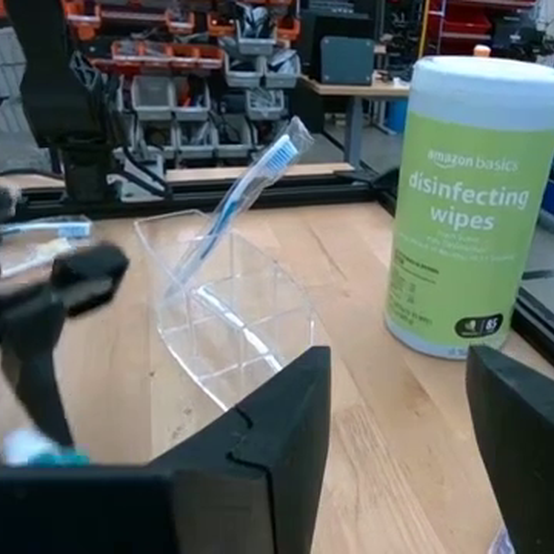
> Could you work out how far sideways the hand must move to line up with the toothbrush at (263, 174)? Tell me briefly.
Something like 7.6cm left.
> I need to point straight at the green wipes canister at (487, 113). How much left/right, how much up/down? Answer in a sentence.
Jog 7.1cm right and 4.4cm up.
> How far forward is the green wipes canister, measured from the fingertips along where the gripper points? Tell me briefly.
Around 22.2cm forward.
> Please estimate how far the toothbrush at (263, 174) lies ahead of the gripper tips along its pointing axis. Tell me briefly.
28.0cm along the approach axis.
